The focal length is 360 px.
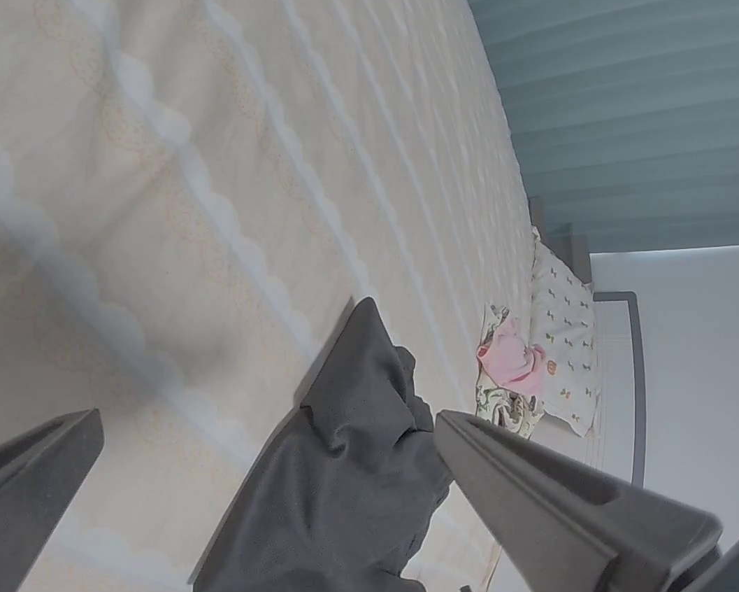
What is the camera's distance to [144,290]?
0.412 feet

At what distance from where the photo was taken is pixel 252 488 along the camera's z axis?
18.1 cm

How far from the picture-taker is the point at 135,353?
124 millimetres

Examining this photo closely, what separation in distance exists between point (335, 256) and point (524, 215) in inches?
50.08

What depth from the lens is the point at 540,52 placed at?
1.226 m

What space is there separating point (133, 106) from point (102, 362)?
10.5 cm

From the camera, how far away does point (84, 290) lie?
0.340 ft

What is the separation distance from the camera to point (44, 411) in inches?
3.59

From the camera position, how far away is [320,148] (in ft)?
0.752

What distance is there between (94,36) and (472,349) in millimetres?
601

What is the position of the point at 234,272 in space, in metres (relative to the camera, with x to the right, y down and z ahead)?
(-0.065, -0.011, 0.169)

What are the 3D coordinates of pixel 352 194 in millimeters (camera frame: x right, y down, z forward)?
(-11, -75, 265)

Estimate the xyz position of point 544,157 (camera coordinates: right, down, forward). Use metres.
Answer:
(0.829, -0.599, 1.583)

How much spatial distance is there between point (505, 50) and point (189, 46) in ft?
5.066

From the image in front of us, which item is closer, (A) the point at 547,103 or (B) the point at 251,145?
(B) the point at 251,145

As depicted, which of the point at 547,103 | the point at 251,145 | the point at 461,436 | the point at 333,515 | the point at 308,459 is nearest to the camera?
the point at 461,436

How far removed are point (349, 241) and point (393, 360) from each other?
90 millimetres

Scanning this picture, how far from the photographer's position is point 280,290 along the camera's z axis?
7.85 inches

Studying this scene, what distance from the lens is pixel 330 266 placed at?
0.791 ft

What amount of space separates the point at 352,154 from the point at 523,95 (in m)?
1.487

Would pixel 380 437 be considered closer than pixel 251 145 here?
No

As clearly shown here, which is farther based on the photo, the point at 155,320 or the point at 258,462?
the point at 258,462

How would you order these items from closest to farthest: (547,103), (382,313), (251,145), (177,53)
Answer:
(177,53)
(251,145)
(382,313)
(547,103)
